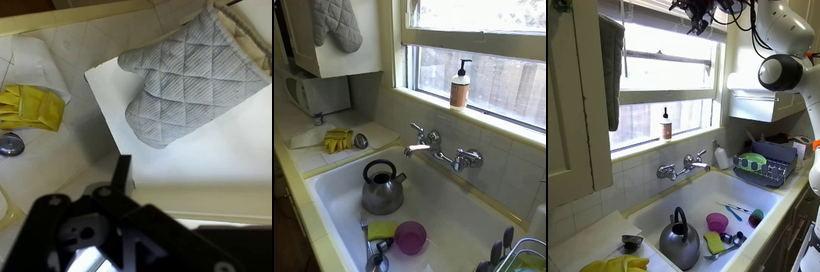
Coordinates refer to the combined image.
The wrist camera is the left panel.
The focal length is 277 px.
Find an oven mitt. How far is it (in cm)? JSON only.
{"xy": [191, 81], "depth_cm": 43.6}
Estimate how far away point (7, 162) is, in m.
0.822
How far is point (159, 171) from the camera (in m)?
0.659
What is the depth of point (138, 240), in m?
0.089
